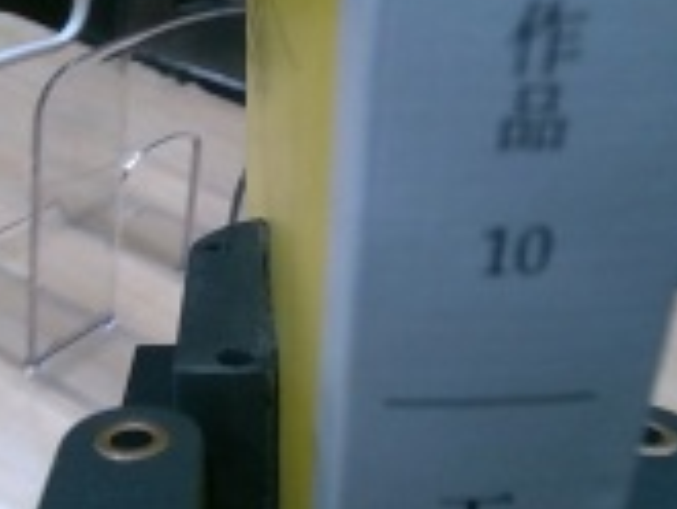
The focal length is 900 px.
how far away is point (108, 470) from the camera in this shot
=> About 6.7 centimeters.
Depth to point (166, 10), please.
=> About 40.8 centimeters.
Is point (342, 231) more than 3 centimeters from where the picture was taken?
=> Yes.
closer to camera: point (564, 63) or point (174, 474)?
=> Point (564, 63).
